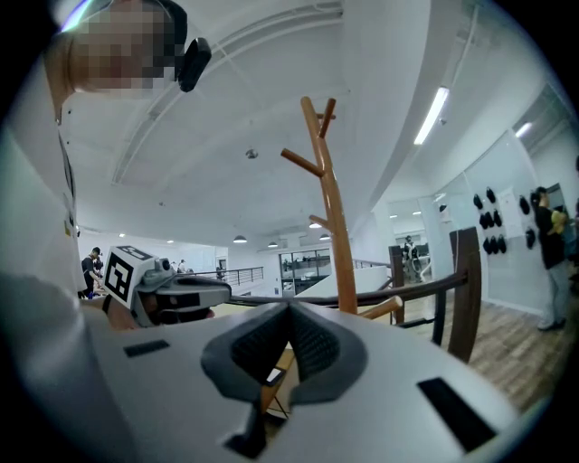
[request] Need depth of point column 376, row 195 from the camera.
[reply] About 208.8 centimetres.
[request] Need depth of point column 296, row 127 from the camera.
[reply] About 215.2 centimetres.
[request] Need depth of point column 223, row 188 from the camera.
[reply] About 366.8 centimetres.
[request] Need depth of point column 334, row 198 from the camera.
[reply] About 24.8 centimetres.
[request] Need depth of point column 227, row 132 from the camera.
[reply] About 206.2 centimetres.
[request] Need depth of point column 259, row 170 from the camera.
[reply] About 320.1 centimetres.
